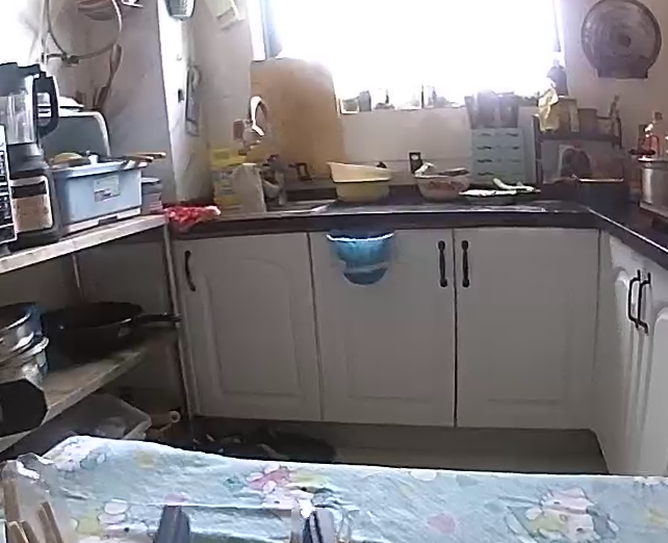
Q: Verify: the point at (4, 353) has smaller depth from the camera than the point at (498, 296).
(A) Yes (B) No
A: (A)
Q: Is it more than 2 metres from the camera to the point at (641, 428)?
(A) No (B) Yes
A: (A)
Q: camera to the point at (251, 273) distance pls
(A) 1.88 metres (B) 3.11 metres (C) 8.52 metres (D) 5.15 metres
A: (A)
Q: Say which is nearer to the lens: the point at (272, 184) or the point at (286, 308).
(A) the point at (272, 184) (B) the point at (286, 308)
A: (B)
